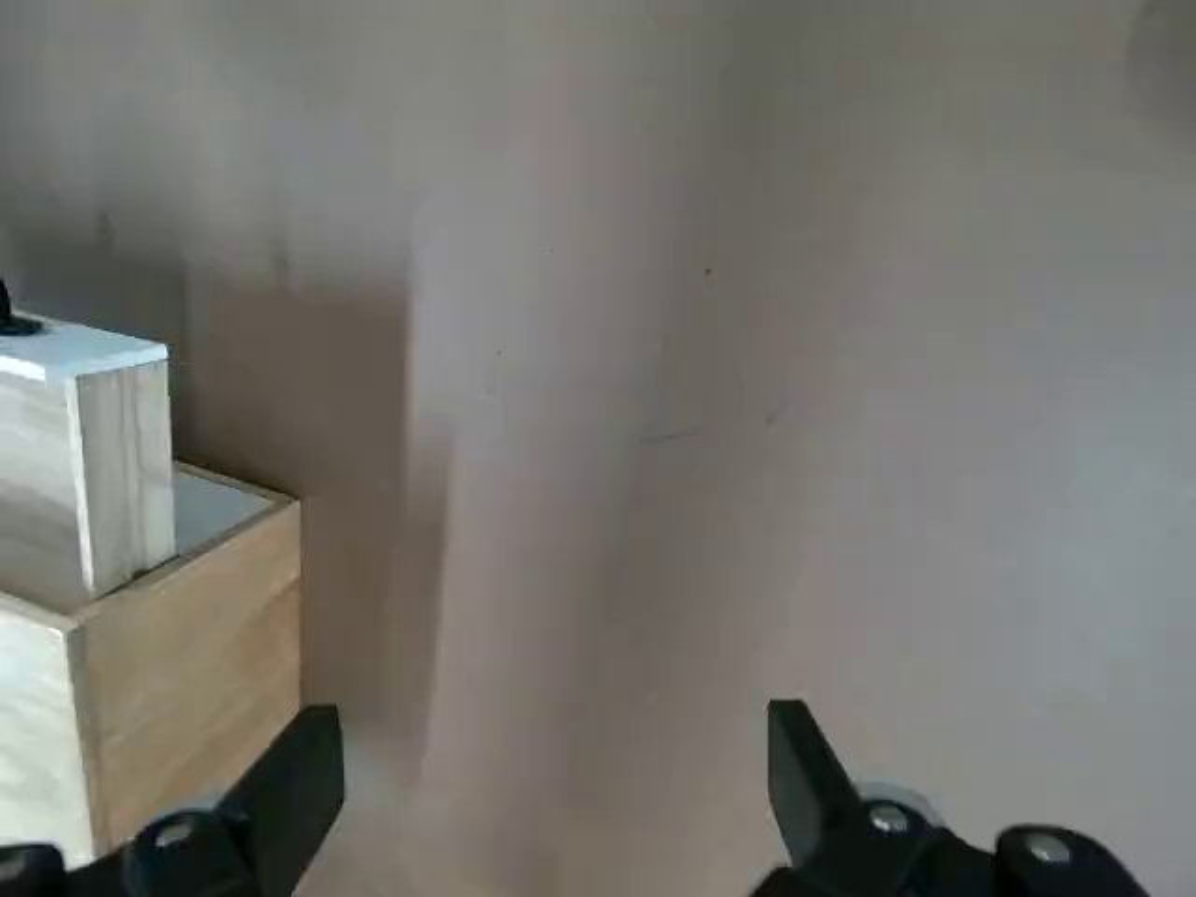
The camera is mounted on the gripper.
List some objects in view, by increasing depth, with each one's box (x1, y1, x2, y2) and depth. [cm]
1. wooden box: [0, 320, 176, 613]; 41.1 cm
2. small wooden box: [0, 465, 301, 863]; 48.0 cm

